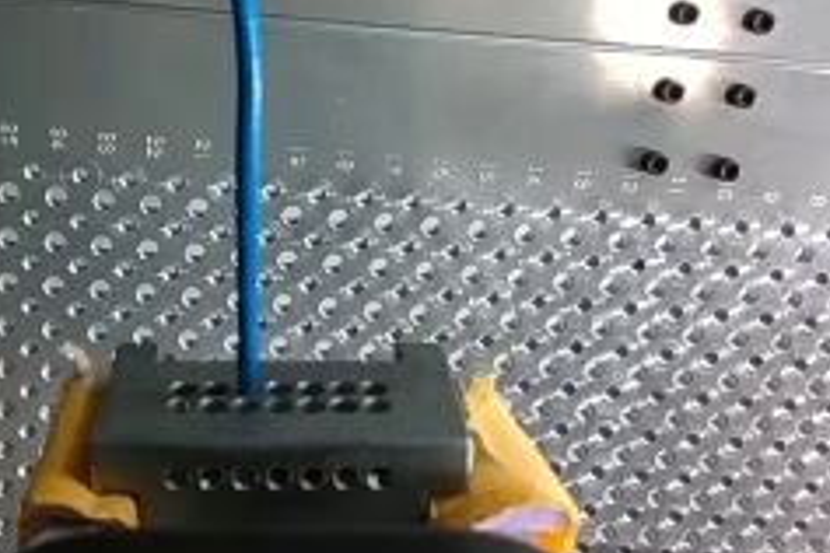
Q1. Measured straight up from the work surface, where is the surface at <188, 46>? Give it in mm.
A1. 0 millimetres

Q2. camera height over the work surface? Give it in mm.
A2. 432 millimetres

